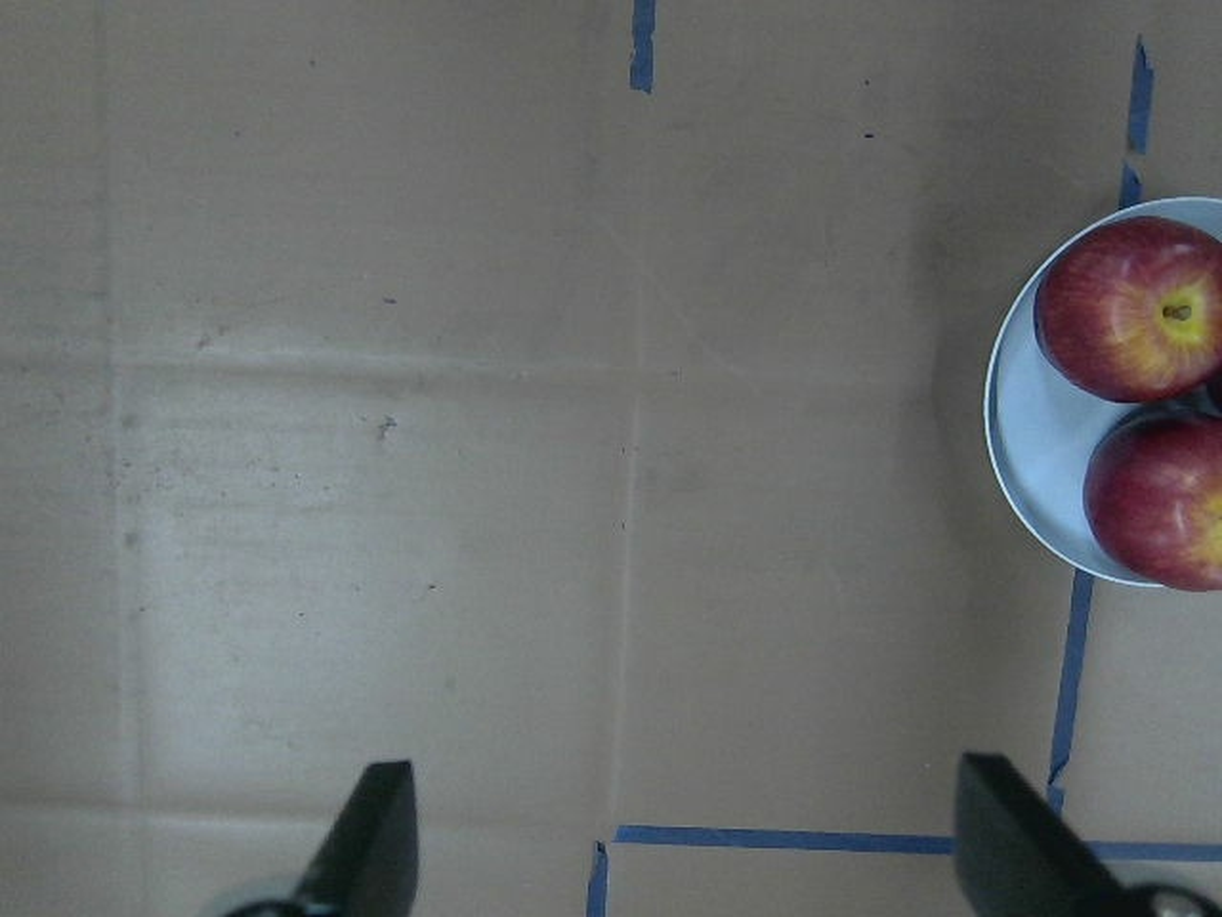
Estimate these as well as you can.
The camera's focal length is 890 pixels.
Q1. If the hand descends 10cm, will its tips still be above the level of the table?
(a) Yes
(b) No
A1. a

